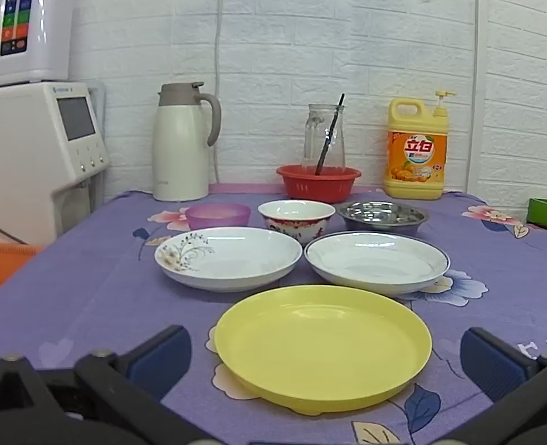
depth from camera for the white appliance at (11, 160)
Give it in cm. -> It's 74.5 centimetres away.
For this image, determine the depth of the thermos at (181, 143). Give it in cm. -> The thermos at (181, 143) sits about 85.6 centimetres away.
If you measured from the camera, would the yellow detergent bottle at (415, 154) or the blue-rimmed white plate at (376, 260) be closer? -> The closer one is the blue-rimmed white plate.
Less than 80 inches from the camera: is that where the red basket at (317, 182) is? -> Yes.
